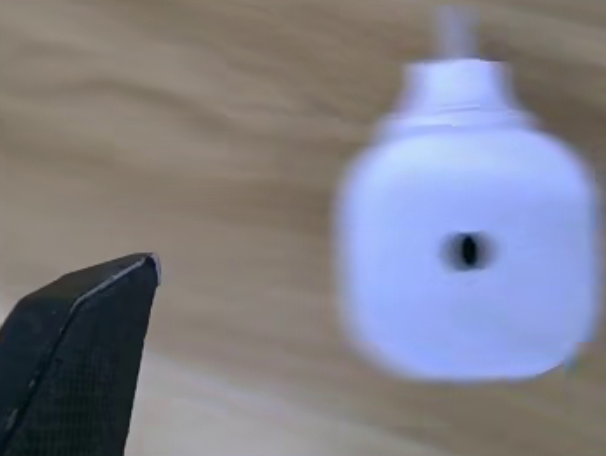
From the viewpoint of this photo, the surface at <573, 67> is 18.3 cm away.
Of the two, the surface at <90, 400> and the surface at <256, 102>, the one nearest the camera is the surface at <90, 400>.
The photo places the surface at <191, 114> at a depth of 19.9 cm.
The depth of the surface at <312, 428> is 17.9 cm.
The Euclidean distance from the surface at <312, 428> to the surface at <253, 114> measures 8.7 cm.
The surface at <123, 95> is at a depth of 20.2 cm.
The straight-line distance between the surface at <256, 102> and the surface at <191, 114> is 1.9 cm.
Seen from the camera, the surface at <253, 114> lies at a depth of 19.5 cm.
